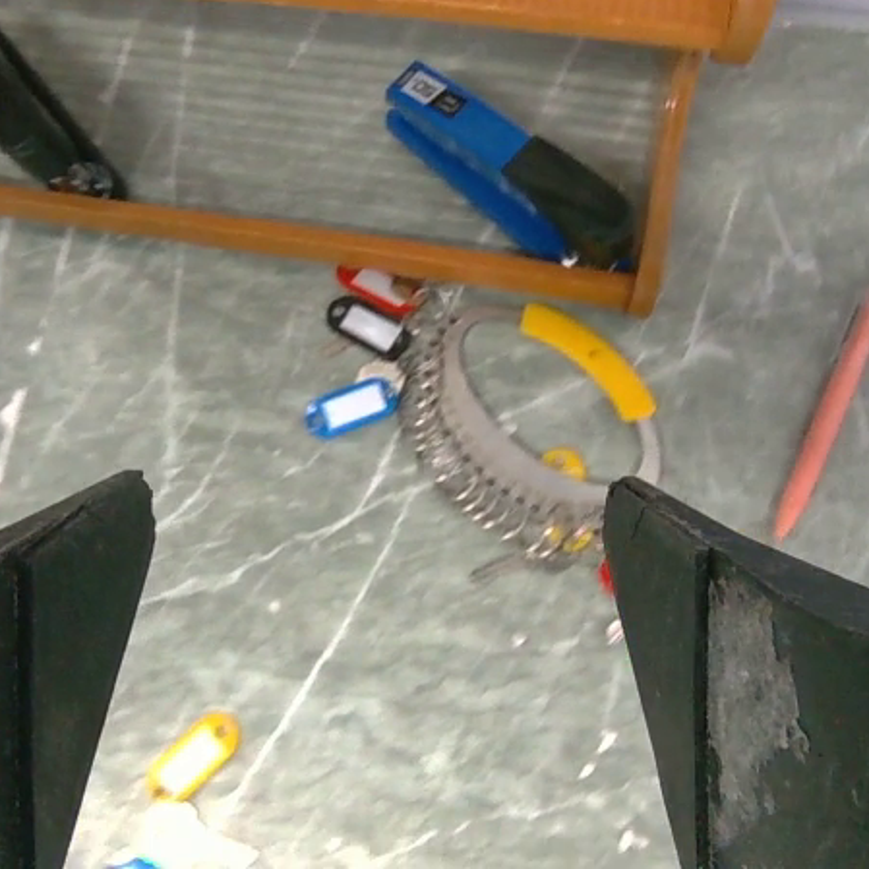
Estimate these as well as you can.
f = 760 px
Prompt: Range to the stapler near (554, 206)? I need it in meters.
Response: Close to 0.345 meters.

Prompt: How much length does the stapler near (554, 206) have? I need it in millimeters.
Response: I make the stapler near (554, 206) about 149 millimeters.

